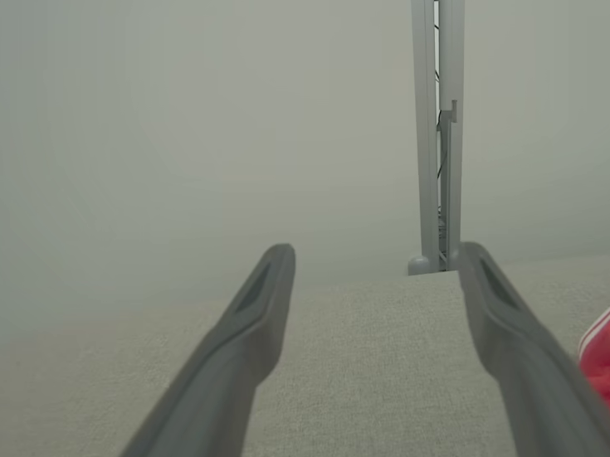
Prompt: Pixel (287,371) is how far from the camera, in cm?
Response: 30.9 centimetres.

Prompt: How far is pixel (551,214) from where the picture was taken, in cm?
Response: 64.6 centimetres.

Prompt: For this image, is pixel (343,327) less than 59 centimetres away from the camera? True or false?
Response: True.

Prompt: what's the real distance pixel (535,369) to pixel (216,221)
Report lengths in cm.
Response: 67.1 centimetres.

